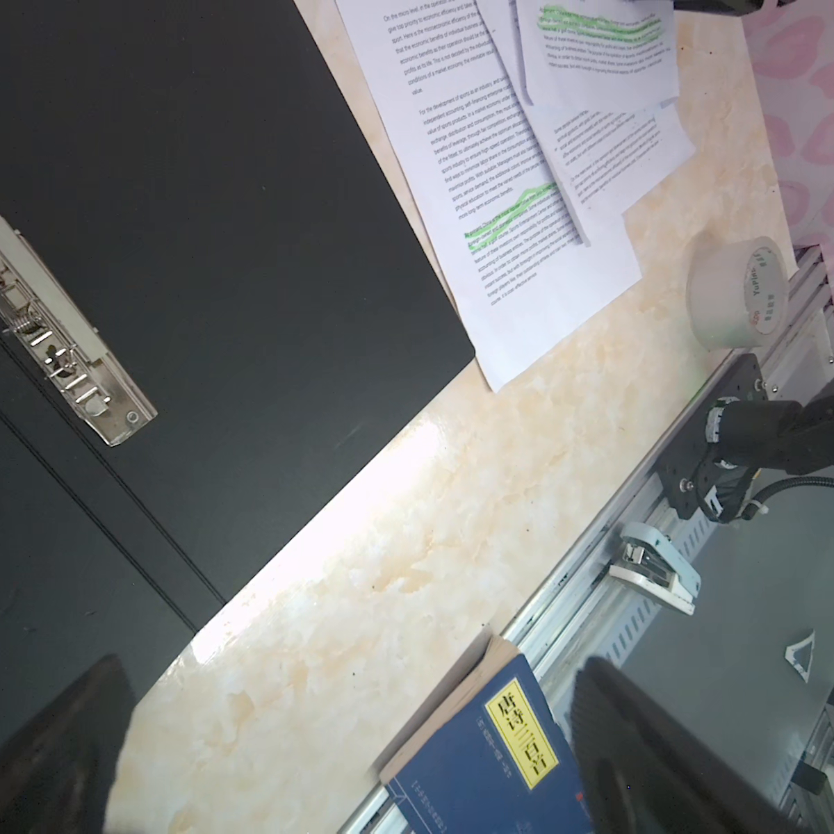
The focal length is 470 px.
Q1. Is this statement false or true: the stapler is not to the right of the metal clip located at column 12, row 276?
A1. false

Q2. If a hook dragged the metal clip horizontally until it reached the nearer side edge of the picture, would it move left or right?
A2. left

Q3. Towing the stapler and the metal clip away from the lens together, is the metal clip the trailing one?
A3. yes

Q4. If a scanner read this picture from top to bottom, which of the metal clip or the stapler would get scanned last?
A4. the stapler

Q5. Someone directly in front of the camera, looking back at it, wants to face the stapler. Should they turn left or right?
A5. left

